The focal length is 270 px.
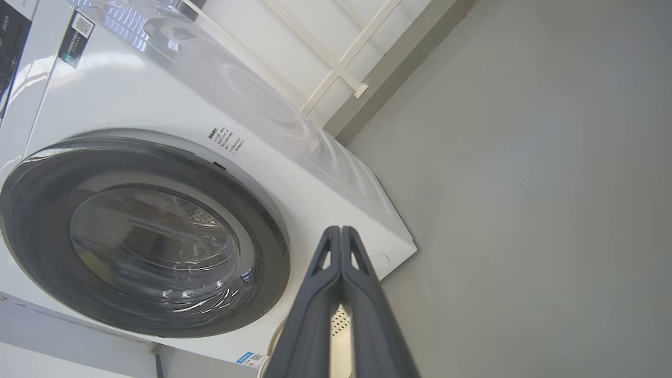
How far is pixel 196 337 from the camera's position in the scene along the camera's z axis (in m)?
0.56

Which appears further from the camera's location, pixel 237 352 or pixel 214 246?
pixel 237 352

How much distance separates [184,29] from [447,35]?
94.6 cm

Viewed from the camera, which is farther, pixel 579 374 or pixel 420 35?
pixel 420 35

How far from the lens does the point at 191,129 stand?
36.6cm

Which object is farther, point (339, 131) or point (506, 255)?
point (339, 131)

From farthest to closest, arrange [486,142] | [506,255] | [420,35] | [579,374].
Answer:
[420,35] → [486,142] → [506,255] → [579,374]

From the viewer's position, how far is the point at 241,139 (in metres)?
0.38

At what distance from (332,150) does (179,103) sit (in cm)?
32.7

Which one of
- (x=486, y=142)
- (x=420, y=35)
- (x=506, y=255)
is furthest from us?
(x=420, y=35)

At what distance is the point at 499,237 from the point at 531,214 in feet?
0.20

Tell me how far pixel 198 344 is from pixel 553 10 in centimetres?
117.7

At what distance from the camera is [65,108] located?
13.19 inches

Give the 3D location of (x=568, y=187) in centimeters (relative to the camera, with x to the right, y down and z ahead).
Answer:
(35.8, -0.3, 40.9)

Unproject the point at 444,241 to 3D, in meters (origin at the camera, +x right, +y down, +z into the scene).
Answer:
(0.215, 0.105, 0.539)

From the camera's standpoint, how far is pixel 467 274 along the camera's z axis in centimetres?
46.5

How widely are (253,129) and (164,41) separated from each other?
18.9 centimetres

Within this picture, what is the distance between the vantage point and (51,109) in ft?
1.10

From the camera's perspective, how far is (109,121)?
0.35 metres

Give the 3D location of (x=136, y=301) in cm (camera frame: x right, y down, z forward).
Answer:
(-40.1, 22.7, 52.7)

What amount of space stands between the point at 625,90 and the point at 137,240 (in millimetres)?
865

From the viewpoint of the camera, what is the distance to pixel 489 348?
1.258ft

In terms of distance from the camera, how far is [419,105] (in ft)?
2.97
